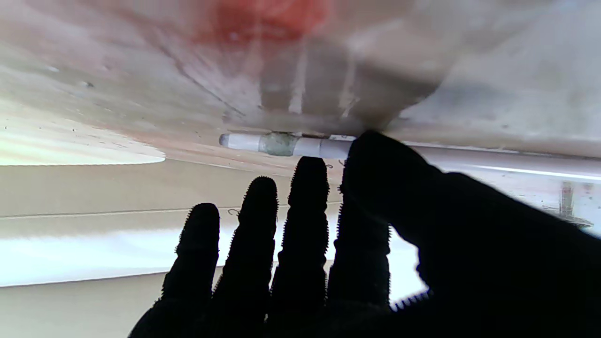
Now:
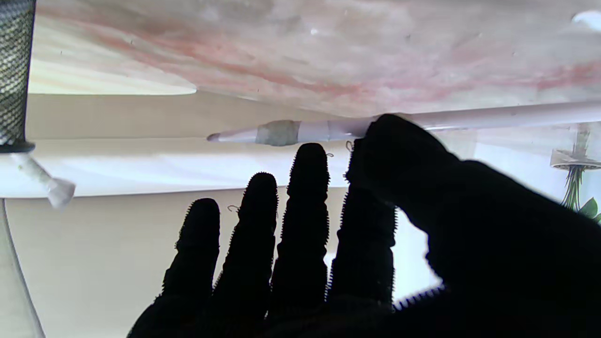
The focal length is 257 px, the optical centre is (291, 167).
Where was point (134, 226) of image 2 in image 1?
[77, 314]
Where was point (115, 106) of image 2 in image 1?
[71, 177]
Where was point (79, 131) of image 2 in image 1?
[24, 206]
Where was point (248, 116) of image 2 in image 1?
[220, 185]
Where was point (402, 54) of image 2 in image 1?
hidden
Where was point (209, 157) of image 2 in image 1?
[173, 232]
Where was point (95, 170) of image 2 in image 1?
[36, 251]
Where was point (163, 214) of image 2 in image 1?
[113, 299]
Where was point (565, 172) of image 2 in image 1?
hidden
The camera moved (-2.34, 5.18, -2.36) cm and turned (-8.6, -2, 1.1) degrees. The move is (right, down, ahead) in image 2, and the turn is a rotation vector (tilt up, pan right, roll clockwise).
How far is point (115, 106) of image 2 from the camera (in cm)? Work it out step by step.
In image 1: (71, 177)
Lens distortion: small
Without the rotation = (71, 177) rotated by (8.6, 2, -1.1) degrees = (85, 143)
Parallax in y = 143 - 106 = 37 px
Pixels from centre = 143 - 167 = -24 px
Depth = (focal length * move down - pixels from centre * move ahead) / parallax = (257 * 5.18 - (-24) * (-2.36)) / 37 = (1331.26 - 56.64) / 37 = 1274.62 / 37 = 34.4 cm
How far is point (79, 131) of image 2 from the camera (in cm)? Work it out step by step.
In image 1: (24, 206)
Lens distortion: too large to triangulate
Depth ≈ 32.3 cm
